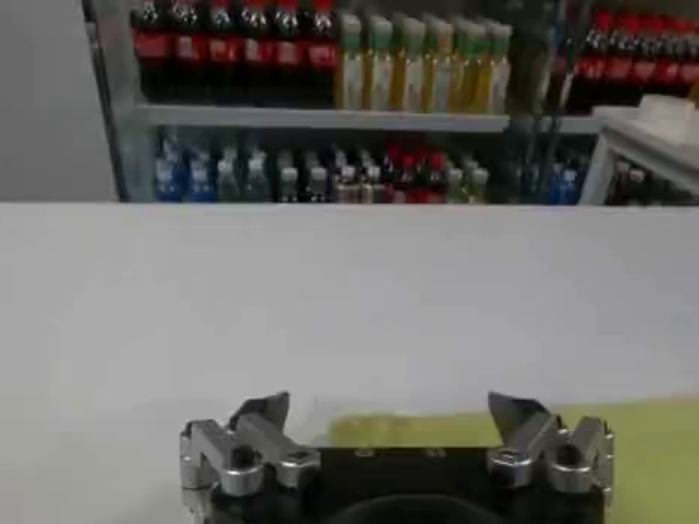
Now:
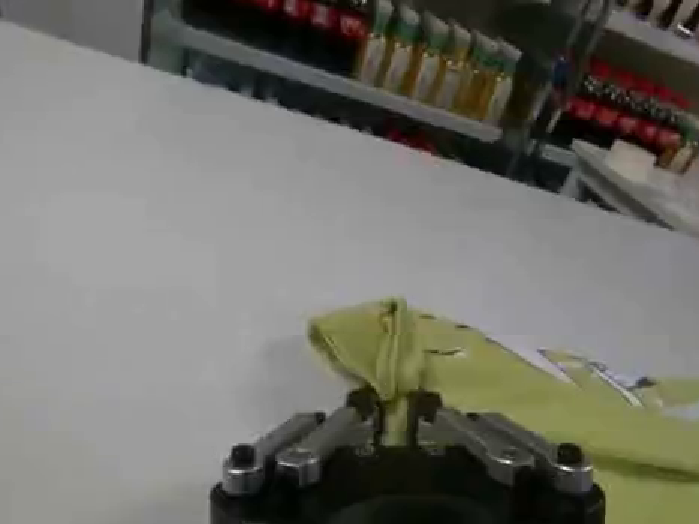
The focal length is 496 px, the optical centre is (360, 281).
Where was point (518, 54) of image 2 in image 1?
[508, 30]
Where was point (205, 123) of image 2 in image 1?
[196, 290]
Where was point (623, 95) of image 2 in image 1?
[632, 39]
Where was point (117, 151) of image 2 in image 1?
[93, 406]
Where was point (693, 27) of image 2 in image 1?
out of view
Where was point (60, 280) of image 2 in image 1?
out of view
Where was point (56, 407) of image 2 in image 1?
out of view
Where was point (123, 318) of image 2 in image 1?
out of view
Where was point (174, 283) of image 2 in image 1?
out of view
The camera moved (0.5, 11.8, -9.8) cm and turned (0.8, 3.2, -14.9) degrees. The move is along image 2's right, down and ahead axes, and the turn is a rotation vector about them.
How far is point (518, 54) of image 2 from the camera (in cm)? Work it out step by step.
Match in image 1: (508, 30)
Lens distortion: small
Without the rotation = (508, 30) rotated by (-0.8, -3.2, 14.9) degrees = (535, 85)
Shift in y = 85 − 54 = 31 px
Pixels from centre = 85 − 281 = -196 px
Depth = (focal length × move down − pixels from centre × move ahead) ÷ shift = (496 × 11.8 − (-196) × (-9.8)) ÷ 31 = (5852.8 − 1920.8) ÷ 31 = 3932 ÷ 31 = 126.8 cm
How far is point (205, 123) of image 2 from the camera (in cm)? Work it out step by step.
Match in image 1: (196, 290)
Lens distortion: small
Without the rotation = (196, 290) rotated by (-0.8, -3.2, 14.9) degrees = (167, 250)
Shift in y = 250 − 123 = 127 px
Pixels from centre = 250 − 281 = -31 px
Depth = (focal length × move down − pixels from centre × move ahead) ÷ shift = (496 × 11.8 − (-31) × (-9.8)) ÷ 127 = (5852.8 − 303.8) ÷ 127 = 5549 ÷ 127 = 43.7 cm
